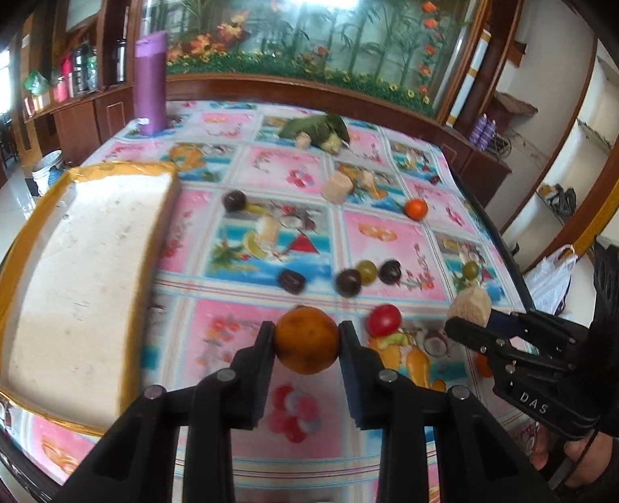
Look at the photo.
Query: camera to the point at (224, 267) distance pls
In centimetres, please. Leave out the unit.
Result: 22.2
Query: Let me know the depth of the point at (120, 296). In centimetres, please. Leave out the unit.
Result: 17.1
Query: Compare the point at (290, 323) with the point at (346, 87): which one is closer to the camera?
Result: point at (290, 323)
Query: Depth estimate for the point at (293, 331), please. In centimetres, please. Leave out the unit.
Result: 10.5
